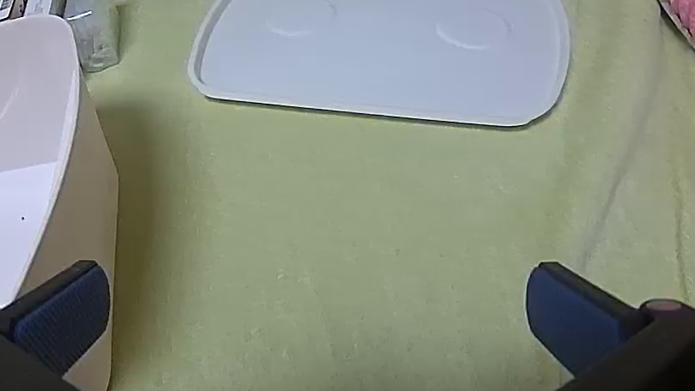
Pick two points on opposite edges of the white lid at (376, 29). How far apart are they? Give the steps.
Physical span ≈ 29.9 cm
Edge pixels: (208, 14), (569, 48)
Span in the image = √((569 − 208)² + (48 − 14)²) = 363 px
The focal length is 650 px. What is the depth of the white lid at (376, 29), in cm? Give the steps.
Depth = focal length × physical span ÷ span in the image = 650 × 29.9 ÷ 363 = 53.5 cm
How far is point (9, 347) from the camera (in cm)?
7.6
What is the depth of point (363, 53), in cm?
48.4
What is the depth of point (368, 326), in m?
0.319
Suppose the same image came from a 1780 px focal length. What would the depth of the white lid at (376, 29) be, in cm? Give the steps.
Depth = focal length × physical span ÷ span in the image = 1780 × 29.9 ÷ 363 = 146.6 cm
